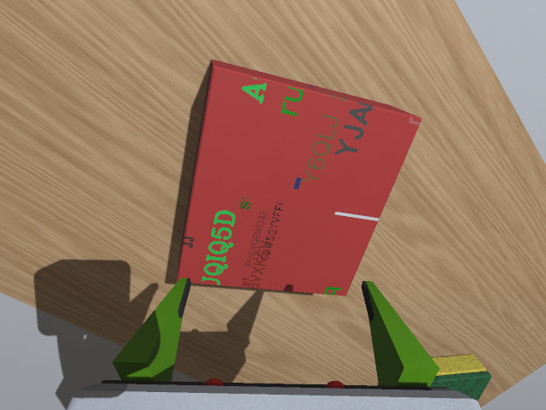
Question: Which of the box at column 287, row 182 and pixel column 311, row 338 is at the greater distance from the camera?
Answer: It would be pixel column 311, row 338.

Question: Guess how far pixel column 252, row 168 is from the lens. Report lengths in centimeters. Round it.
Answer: Approximately 17cm.

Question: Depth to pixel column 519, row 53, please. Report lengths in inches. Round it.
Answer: It's about 8in away.

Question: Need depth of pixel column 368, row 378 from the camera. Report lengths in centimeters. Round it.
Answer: That's 33cm.

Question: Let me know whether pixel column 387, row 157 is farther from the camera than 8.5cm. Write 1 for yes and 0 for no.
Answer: 1

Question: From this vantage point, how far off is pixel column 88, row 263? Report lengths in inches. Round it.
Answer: Depth: 9in.

